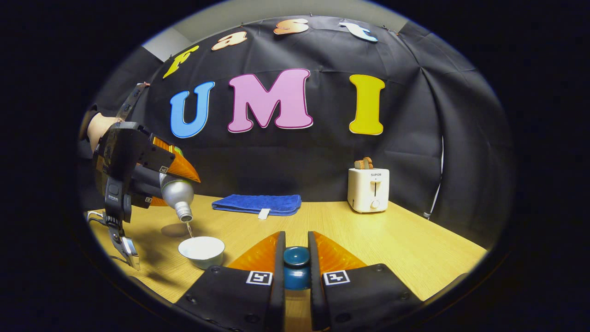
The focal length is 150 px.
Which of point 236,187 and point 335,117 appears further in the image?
point 236,187

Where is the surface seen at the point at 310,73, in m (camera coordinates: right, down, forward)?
(0.066, -0.488, 0.523)

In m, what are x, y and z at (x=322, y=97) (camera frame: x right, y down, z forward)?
(0.114, -0.348, 0.551)

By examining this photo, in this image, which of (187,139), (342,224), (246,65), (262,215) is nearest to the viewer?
(342,224)

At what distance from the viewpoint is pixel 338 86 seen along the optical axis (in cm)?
52.2

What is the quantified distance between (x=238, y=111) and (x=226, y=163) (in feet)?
0.98

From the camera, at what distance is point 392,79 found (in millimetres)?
451

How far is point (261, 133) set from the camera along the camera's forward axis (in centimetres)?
62.8

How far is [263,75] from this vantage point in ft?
1.80

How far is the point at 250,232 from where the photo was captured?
0.36 m

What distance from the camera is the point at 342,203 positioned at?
25.08 inches

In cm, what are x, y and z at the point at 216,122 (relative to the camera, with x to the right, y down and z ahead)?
(-39.6, -26.9, 62.8)

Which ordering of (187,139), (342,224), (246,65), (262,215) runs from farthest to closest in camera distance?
(187,139) > (246,65) > (262,215) > (342,224)

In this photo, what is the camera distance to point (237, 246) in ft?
0.89

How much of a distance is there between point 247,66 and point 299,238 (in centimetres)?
85.4

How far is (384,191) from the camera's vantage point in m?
0.42

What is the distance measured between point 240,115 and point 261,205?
0.47 meters

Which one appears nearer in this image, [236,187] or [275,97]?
[275,97]

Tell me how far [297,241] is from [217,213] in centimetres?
35.8

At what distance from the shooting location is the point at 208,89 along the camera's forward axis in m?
0.57

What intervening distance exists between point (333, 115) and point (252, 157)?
0.42 metres

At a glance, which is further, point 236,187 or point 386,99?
point 236,187

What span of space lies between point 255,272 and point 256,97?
696mm
